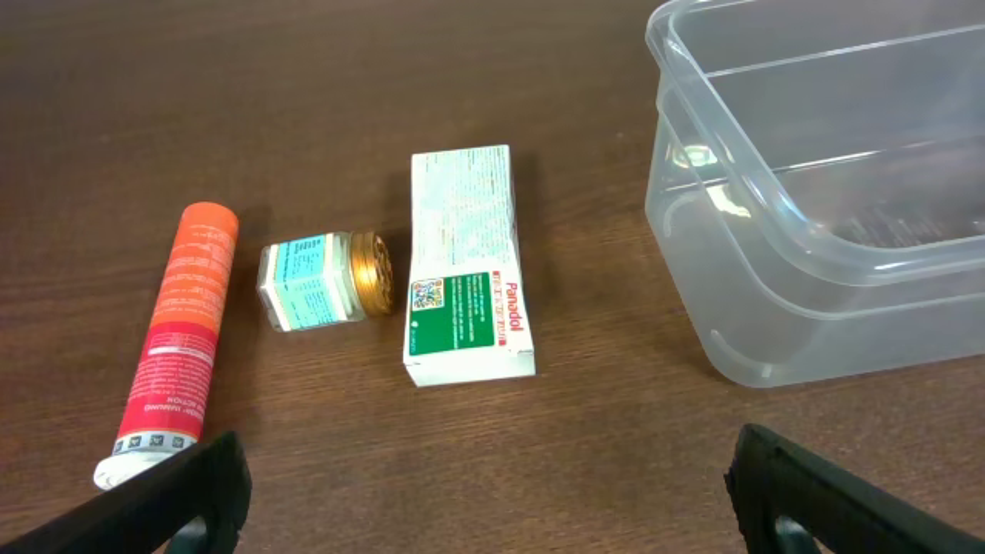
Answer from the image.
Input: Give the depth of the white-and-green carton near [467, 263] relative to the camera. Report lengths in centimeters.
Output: Approximately 21.5 centimeters
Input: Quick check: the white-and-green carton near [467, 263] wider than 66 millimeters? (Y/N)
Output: N
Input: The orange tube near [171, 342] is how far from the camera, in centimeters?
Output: Approximately 21.0 centimeters
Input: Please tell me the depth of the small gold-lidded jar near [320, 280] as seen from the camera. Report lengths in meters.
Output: Approximately 0.212 meters
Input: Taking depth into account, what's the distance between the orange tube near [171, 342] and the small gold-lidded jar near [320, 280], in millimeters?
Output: Approximately 68 millimeters
